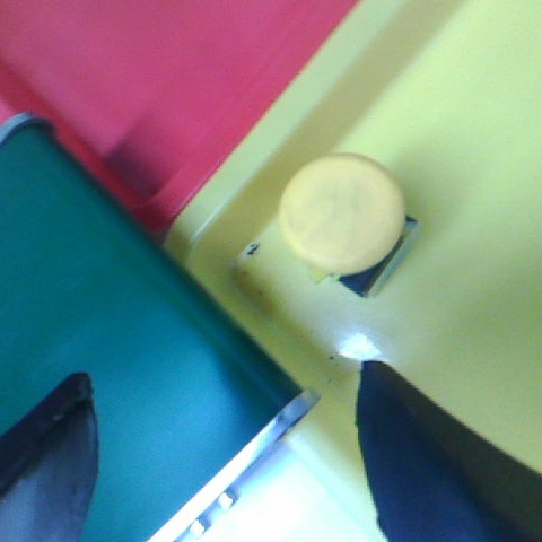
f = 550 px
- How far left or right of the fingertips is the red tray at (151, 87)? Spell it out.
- left: four centimetres
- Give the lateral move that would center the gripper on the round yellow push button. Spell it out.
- right: three centimetres
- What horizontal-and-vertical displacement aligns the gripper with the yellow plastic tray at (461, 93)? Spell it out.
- right: ten centimetres / up: five centimetres
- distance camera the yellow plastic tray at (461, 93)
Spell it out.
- twenty-three centimetres
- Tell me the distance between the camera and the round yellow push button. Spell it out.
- seventeen centimetres
